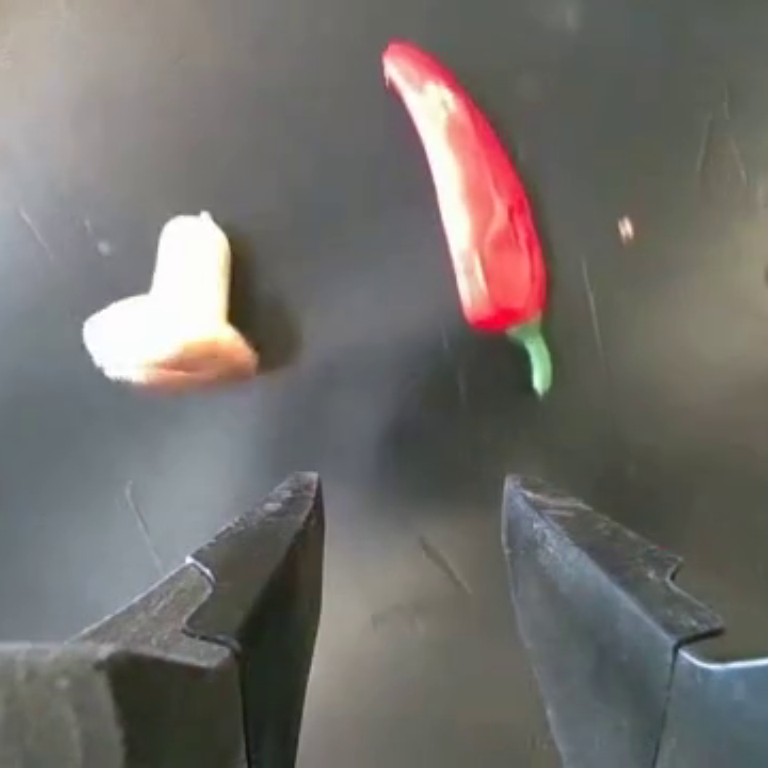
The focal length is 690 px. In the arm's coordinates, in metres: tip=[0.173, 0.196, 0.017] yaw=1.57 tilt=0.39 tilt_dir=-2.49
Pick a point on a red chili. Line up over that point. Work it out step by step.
Red chili: at (478, 190)
Spot straight below the gripper: (441, 484)
Error right in the picture: about 0.008 m
Error up in the picture: about 0.051 m
Picture right, in the arm's axes = (cos(yaw), sin(yaw)) = (cos(1.57), sin(1.57)) = (0.001, 1.000)
Picture up, in the arm's axes = (-sin(yaw), cos(yaw)) = (-1.000, 0.001)
Move = error right * picture right + error up * picture up = 0.008 * (0.001, 1.000) + 0.051 * (-1.000, 0.001) = (-0.051, 0.008) m
Goal = tip + move = (0.173, 0.196) + (-0.051, 0.008) = (0.122, 0.204) m
Distance to move = sqrt((-0.051)^2 + 0.008^2) = 0.052 m
Lined up before the move (within 0.02 m)? 0.052 >= 0.02, so no
